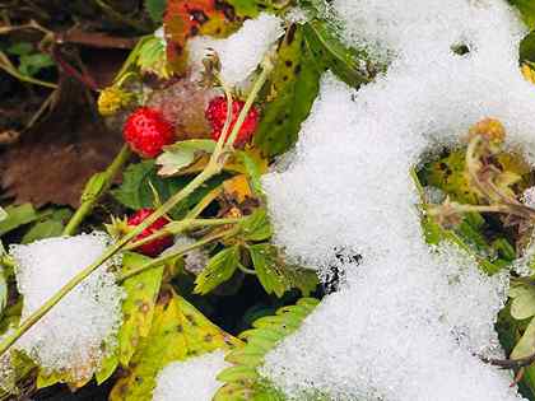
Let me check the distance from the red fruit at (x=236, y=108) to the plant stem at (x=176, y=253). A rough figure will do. 0.04 m.
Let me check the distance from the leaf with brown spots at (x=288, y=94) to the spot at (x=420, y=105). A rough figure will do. 0.03 m.
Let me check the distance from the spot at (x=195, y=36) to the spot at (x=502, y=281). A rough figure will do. 0.10 m.
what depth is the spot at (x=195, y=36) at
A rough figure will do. 0.31 m.
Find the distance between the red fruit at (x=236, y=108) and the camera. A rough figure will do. 0.29 m.
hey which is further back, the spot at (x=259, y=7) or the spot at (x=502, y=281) The spot at (x=259, y=7).
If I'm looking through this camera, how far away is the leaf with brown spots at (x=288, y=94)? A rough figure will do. 0.28 m.
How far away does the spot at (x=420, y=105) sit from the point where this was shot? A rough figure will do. 0.27 m.
